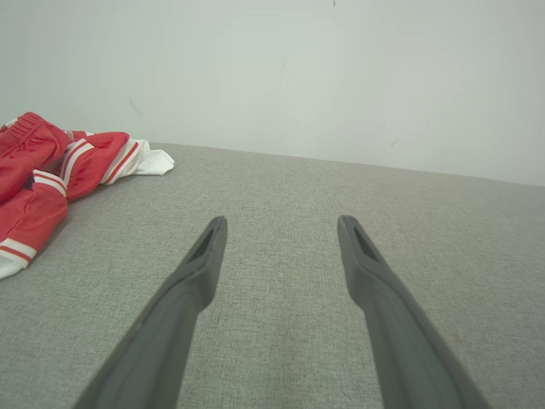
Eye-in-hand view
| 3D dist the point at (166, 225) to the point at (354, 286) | 23.4 cm |
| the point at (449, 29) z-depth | 51.8 cm |
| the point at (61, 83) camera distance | 61.1 cm |
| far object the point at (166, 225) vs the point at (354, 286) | The point at (166, 225) |
